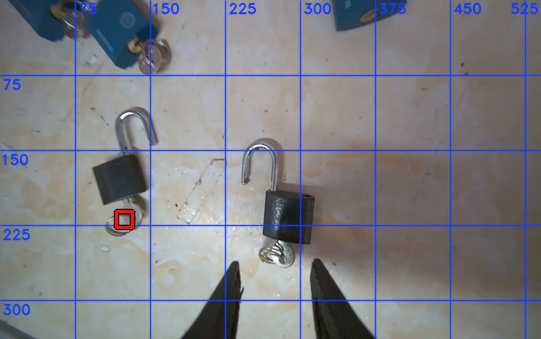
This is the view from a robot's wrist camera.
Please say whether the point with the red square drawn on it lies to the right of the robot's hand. no
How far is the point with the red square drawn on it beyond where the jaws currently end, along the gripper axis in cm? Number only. 5.1
